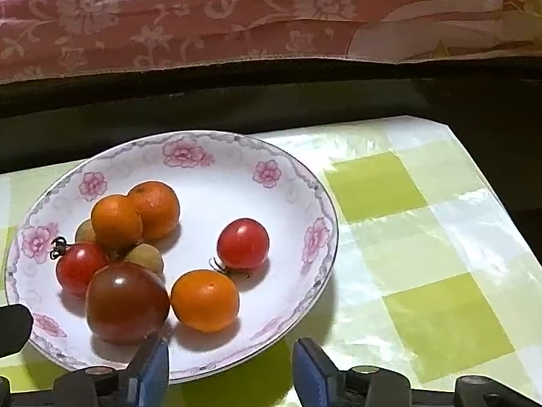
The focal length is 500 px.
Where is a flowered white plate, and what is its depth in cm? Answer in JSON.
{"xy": [226, 178], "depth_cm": 32.1}
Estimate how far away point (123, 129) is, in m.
0.357
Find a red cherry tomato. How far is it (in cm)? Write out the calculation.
Position in the image: (241, 242)
Endpoints: (240, 269), (246, 218)
Apparent size = √((246 − 240)² + (269 − 218)²) = 51 px
Physical size ≈ 2.7 cm
Depth = focal length × physical size / apparent size = 500 × 2.7 / 51 = 26.5 cm
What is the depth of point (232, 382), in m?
0.237
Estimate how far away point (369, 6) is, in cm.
31.9
